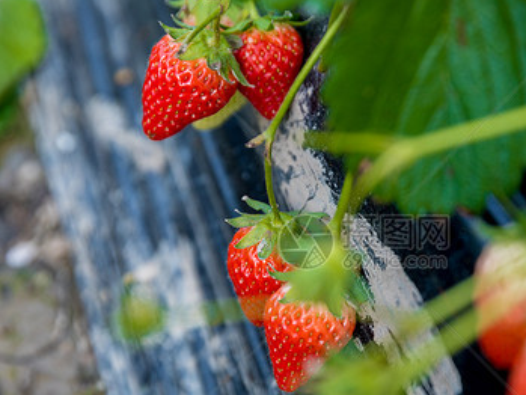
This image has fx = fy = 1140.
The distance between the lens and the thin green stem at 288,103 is 33.9cm.
